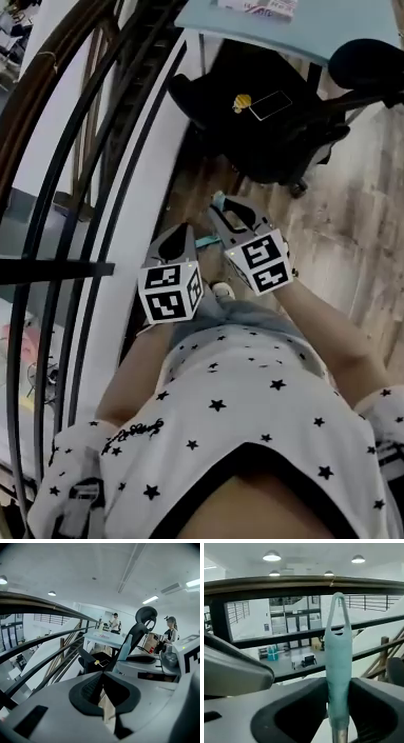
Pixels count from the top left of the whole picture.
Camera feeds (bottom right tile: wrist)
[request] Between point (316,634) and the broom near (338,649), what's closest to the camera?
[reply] Closer: the broom near (338,649)
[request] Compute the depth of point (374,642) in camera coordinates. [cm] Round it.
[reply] Roughly 261 cm.
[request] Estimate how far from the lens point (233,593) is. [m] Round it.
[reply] 0.40 m.
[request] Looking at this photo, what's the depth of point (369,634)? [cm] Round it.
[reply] About 260 cm.
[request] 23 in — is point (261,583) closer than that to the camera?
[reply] yep
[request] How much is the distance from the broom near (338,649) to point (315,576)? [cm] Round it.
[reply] About 43 cm apart.
